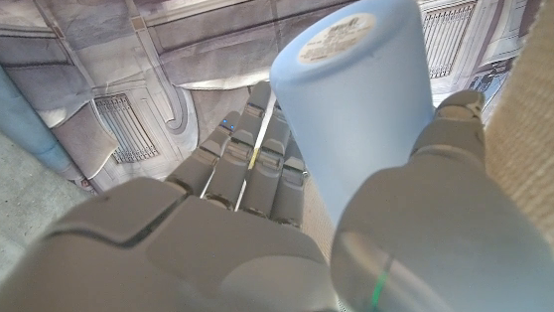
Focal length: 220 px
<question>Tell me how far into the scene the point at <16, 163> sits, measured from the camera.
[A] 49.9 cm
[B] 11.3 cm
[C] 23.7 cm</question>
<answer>A</answer>
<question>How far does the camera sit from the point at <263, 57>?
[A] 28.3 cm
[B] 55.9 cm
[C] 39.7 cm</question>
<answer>B</answer>
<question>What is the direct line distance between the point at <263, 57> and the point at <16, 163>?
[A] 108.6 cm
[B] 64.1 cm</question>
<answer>B</answer>
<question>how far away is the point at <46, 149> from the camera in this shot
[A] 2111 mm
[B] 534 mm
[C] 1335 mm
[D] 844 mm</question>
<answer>B</answer>
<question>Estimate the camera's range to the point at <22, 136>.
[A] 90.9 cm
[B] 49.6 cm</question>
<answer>B</answer>
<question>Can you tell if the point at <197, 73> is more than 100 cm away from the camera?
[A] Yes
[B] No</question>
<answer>B</answer>
